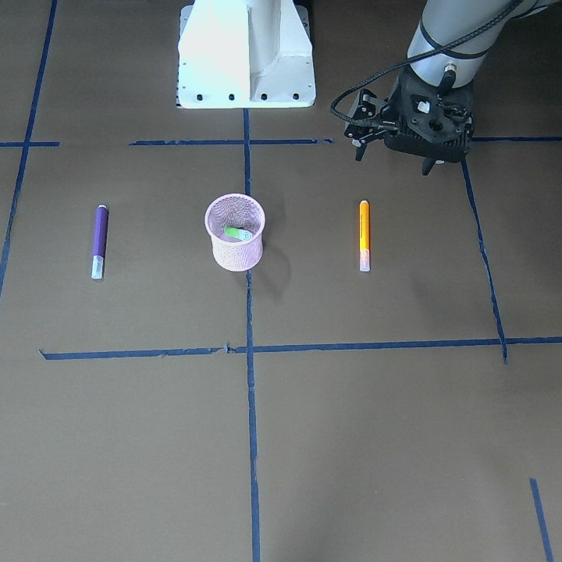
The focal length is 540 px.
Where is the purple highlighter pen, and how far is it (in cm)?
(101, 236), 89.2 cm
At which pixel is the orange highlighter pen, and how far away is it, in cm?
(364, 209), 93.6 cm
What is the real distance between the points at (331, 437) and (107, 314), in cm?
39.4
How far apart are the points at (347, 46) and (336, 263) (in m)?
0.504
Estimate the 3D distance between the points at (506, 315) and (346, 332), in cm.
26.7
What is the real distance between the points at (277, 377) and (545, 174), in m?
0.634
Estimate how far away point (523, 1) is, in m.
0.476
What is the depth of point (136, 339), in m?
0.835
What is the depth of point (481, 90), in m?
1.069
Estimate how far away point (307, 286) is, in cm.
88.4
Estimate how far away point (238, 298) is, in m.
0.866
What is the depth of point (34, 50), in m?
1.063
